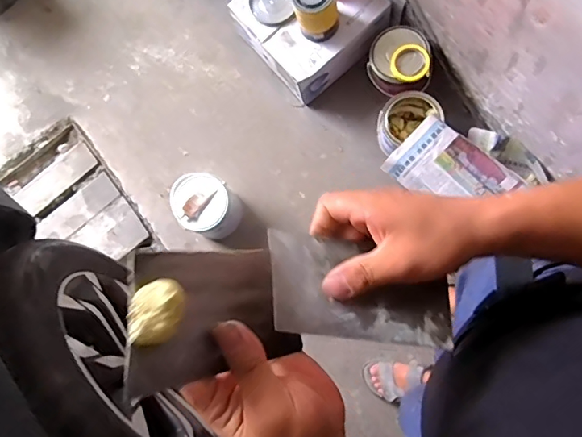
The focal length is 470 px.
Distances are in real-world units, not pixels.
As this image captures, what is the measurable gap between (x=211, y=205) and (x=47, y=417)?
2.287 feet

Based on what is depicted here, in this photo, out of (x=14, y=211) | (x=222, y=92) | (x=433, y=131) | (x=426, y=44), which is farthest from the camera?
(x=222, y=92)

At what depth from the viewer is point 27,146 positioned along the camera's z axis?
1600 mm

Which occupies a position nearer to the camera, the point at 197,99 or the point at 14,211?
the point at 14,211

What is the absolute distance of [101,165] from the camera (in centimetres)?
154.4

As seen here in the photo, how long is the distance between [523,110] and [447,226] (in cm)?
100.7

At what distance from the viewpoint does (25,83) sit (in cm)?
164.4

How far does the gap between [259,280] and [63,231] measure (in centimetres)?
140.9

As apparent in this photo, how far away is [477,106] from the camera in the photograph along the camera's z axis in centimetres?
133.1

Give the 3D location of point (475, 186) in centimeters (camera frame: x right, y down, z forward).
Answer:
(43.6, -7.5, 111.1)

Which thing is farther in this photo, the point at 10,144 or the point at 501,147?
the point at 10,144

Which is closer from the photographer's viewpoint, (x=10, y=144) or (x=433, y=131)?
(x=433, y=131)

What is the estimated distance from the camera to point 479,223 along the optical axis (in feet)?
1.027

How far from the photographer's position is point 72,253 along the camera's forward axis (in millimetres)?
1076

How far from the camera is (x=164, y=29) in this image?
1.585m

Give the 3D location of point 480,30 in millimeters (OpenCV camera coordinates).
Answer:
(435, -433, 1080)

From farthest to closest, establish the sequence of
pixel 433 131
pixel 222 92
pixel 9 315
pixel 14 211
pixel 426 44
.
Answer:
pixel 222 92
pixel 426 44
pixel 433 131
pixel 14 211
pixel 9 315

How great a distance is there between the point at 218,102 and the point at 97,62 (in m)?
0.464

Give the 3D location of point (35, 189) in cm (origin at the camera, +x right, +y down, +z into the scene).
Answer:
(-83.2, -9.6, 153.3)

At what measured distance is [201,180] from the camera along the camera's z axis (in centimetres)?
128.9

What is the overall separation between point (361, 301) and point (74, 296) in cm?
80.4

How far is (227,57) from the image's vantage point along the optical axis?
151.3 centimetres

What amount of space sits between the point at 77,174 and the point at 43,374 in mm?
967
